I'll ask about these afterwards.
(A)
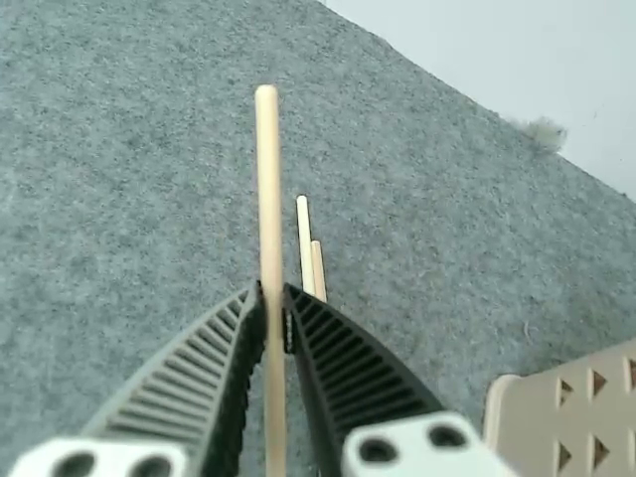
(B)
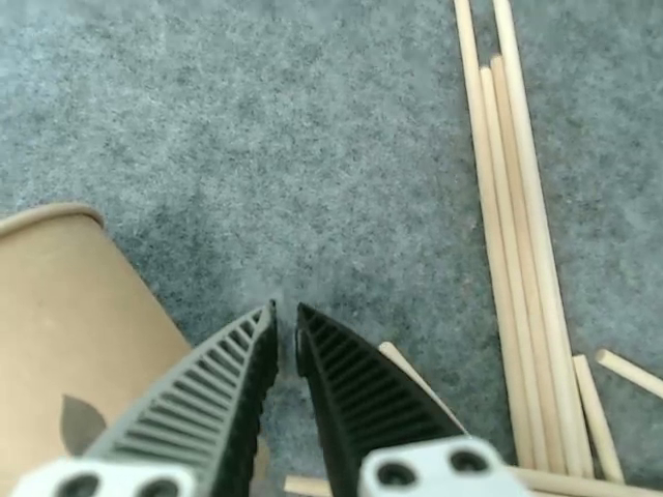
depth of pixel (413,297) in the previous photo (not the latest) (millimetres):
239
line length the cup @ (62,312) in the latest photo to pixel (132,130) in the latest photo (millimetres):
91
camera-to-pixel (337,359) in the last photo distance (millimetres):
106
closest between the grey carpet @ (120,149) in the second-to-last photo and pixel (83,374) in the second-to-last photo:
pixel (83,374) in the second-to-last photo
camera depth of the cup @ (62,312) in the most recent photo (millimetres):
106
